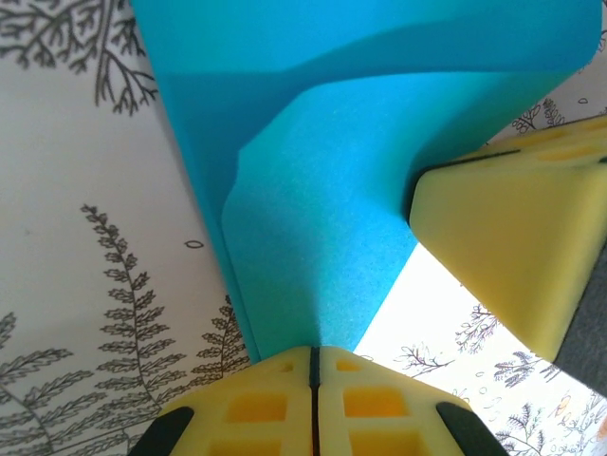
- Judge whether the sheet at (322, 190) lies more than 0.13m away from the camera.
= nope
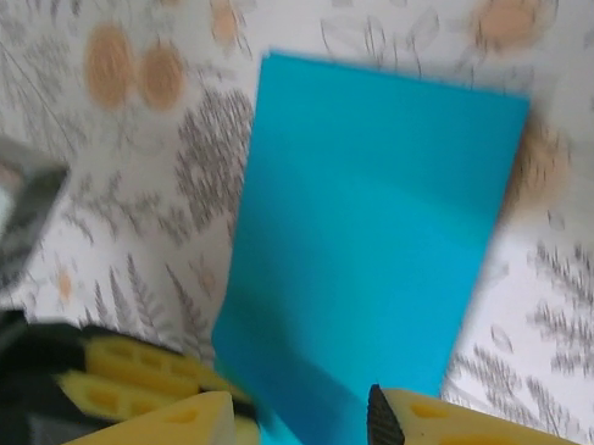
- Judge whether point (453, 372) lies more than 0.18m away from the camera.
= nope
